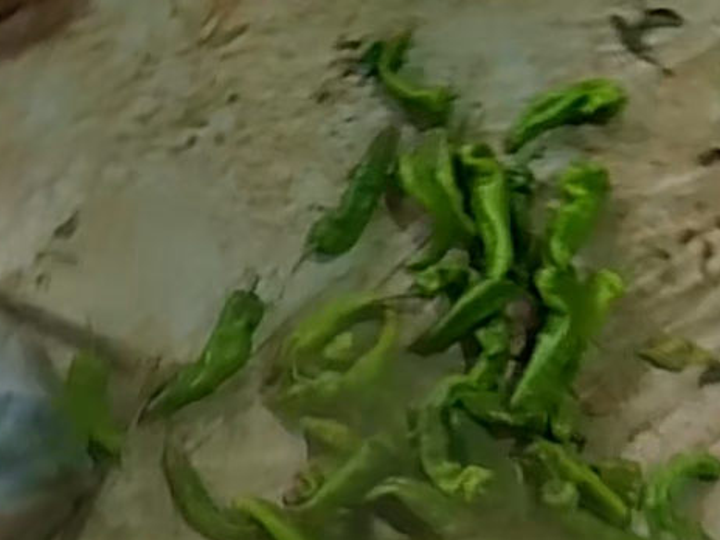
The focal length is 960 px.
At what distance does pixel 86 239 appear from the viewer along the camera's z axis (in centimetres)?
120.8

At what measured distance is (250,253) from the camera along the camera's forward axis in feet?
3.980

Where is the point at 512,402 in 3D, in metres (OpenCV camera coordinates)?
(0.187, 0.163, 1.185)

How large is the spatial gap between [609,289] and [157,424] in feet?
1.935

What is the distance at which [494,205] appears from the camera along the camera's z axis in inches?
47.56

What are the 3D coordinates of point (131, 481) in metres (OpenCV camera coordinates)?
(-0.277, 0.256, 1.155)

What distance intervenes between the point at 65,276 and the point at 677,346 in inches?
31.11

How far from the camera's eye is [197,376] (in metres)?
1.196

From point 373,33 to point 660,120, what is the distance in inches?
16.82

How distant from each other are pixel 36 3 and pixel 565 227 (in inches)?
29.29

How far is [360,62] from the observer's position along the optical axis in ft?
4.134

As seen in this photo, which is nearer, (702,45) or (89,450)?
(89,450)

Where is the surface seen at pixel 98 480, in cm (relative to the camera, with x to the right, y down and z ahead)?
(-31.7, 25.5, 115.6)

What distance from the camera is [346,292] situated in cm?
122.8

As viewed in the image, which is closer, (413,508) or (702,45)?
(413,508)

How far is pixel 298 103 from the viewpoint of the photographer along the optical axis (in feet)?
4.084

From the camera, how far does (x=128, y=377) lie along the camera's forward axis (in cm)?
117.3

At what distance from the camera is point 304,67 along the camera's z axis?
124.4 cm

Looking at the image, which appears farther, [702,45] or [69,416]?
[702,45]

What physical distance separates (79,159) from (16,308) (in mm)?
206

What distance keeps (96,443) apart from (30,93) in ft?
1.505
